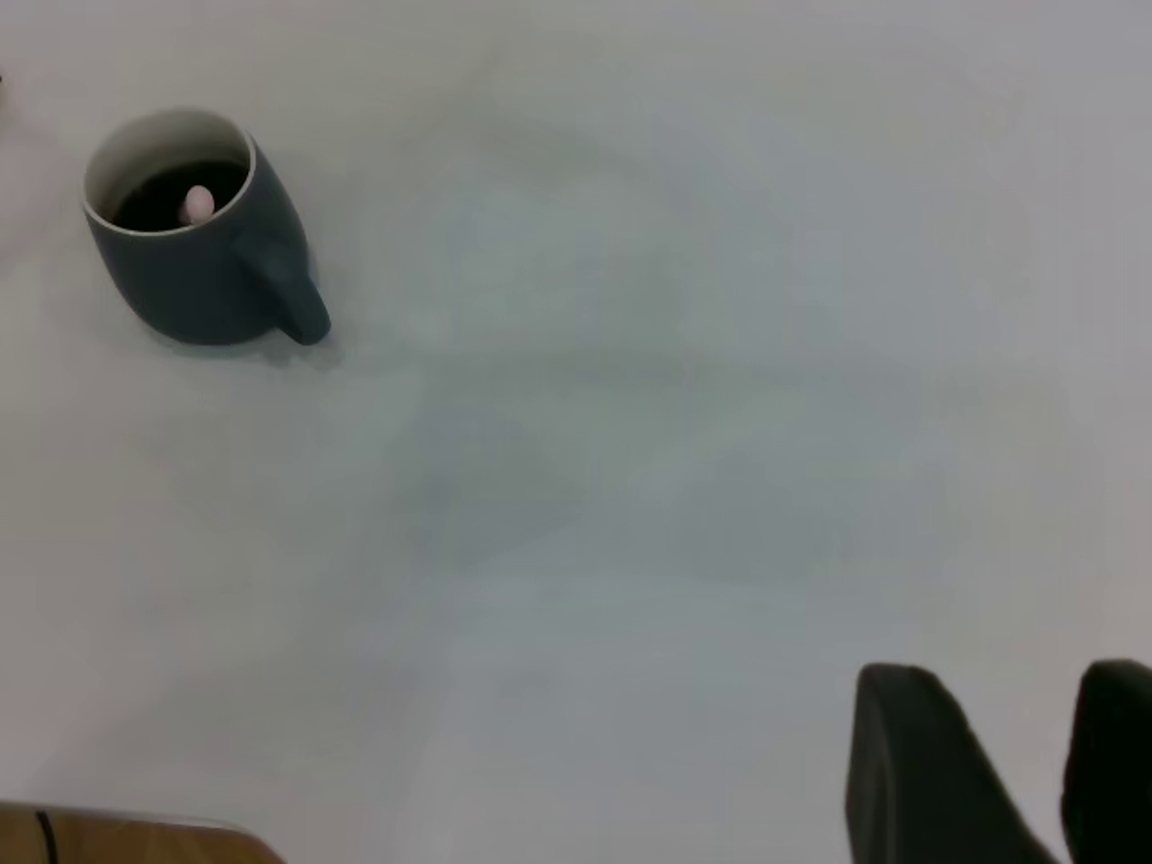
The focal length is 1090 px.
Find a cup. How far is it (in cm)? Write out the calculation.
Pixel: (189, 270)
Opposite edges: (148, 115), (245, 341)
Size in pixels = √((245 - 148)² + (341 - 115)²) = 246 px
Actual size ≈ 12.2 cm
Distance from the camera = focal length · actual size / size in pixels = 1090 · 12.2 / 246 = 54.1 cm
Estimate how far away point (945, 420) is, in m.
0.57
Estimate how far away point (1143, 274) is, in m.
0.62
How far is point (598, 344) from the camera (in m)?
0.59
